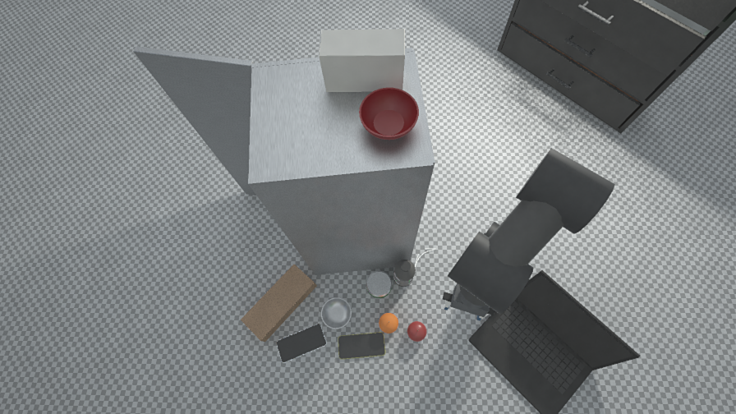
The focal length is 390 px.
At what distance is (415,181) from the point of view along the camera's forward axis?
712mm

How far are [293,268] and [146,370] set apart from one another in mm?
549

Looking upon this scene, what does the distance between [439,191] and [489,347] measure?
54.5cm

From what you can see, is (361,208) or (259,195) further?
(361,208)

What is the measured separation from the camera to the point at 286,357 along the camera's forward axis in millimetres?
1200

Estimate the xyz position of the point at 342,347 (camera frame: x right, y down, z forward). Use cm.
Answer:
(-7.8, 43.6, 120.6)

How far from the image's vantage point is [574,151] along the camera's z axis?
144.8cm

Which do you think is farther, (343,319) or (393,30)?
(343,319)

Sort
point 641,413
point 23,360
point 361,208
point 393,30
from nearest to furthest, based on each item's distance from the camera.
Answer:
point 393,30 → point 361,208 → point 641,413 → point 23,360

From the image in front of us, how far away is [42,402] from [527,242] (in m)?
1.474

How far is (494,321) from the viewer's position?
121.4 cm

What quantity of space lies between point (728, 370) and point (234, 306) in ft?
4.989

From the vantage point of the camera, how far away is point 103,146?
1.535 m

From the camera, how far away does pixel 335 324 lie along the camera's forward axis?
48.49 inches

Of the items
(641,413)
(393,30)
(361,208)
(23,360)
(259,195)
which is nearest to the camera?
(393,30)

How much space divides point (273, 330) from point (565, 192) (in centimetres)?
95.2

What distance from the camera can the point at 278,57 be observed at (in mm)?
1679

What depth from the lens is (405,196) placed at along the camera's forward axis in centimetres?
77.0

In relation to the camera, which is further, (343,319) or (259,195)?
(343,319)

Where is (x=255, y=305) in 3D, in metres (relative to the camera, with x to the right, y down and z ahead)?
(-0.354, 0.310, 1.222)

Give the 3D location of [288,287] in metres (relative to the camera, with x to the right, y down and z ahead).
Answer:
(-0.254, 0.259, 1.239)

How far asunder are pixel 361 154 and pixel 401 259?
61.2 cm

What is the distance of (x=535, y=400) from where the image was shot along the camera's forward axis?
44.33 inches
